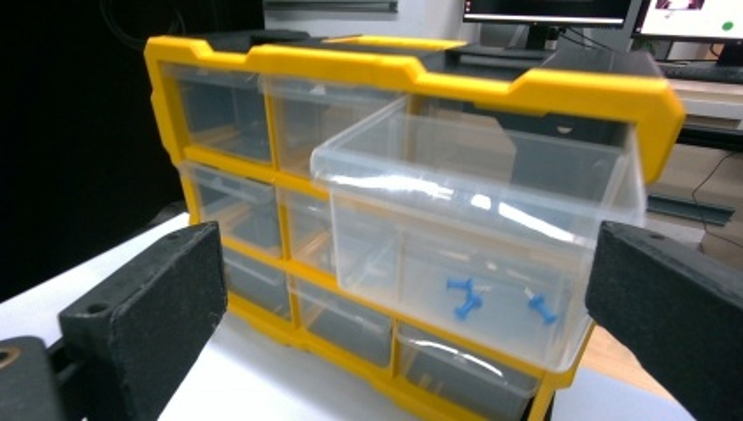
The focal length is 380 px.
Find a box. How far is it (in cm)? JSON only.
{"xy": [449, 221], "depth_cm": 13.2}
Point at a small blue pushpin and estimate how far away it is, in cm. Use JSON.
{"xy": [537, 304], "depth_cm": 15.2}
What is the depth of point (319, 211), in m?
0.309
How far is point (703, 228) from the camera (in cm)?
122.2
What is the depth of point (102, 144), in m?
1.322
